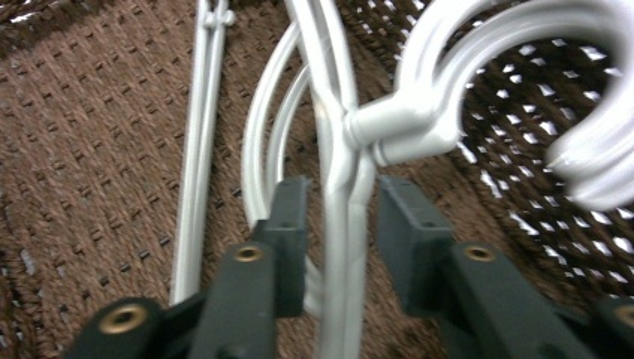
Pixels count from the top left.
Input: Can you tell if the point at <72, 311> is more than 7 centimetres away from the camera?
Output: Yes.
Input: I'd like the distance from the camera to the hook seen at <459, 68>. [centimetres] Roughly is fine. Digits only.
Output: 9
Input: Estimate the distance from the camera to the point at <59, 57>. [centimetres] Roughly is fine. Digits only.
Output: 21
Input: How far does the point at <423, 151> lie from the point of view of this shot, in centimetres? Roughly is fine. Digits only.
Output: 9
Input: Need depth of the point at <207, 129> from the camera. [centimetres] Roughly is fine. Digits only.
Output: 20
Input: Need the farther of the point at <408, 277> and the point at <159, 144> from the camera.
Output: point at <159, 144>
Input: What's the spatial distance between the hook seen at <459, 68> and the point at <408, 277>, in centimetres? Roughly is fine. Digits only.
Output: 6
